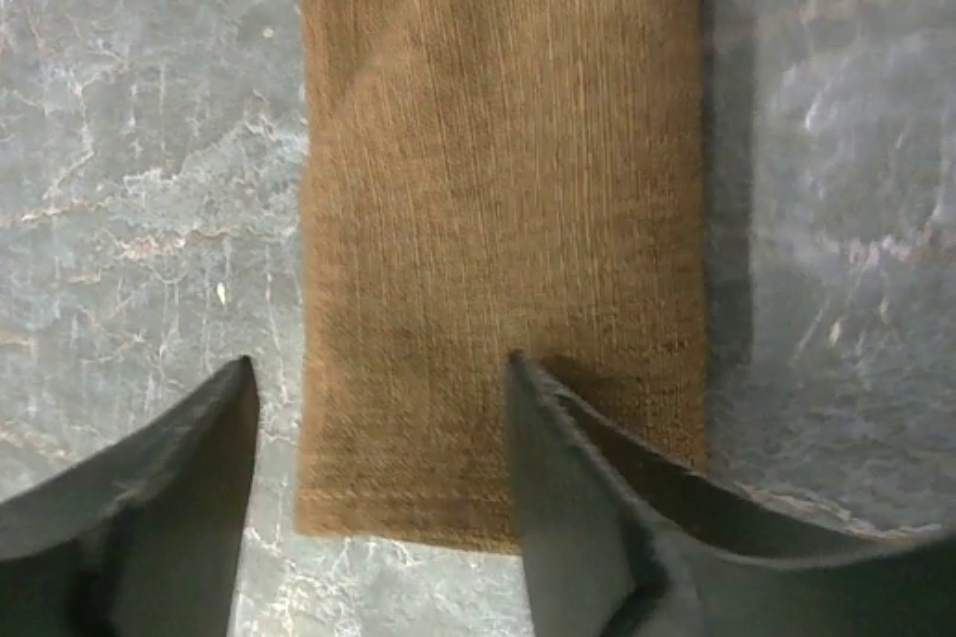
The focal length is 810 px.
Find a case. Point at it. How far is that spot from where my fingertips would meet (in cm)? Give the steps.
Where the fingertips would meet: pixel (379, 375), depth ≈ 15.0 cm
Case: pixel (496, 116), depth ≈ 14.6 cm
Ahead = object depth - fingertip depth = 14.6 - 15.0 = -0.4 cm
Right of the fingertips ≈ 2.1 cm
Down from the fingertips ≈ -4.7 cm
Distance = sqrt(ahead^2 + right^2 + down^2) = sqrt((-0.4)^2 + 2.1^2 + (-4.7)^2) = 5.2 cm
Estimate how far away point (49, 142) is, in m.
0.291
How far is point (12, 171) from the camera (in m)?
0.308
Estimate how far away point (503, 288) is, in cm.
14.7
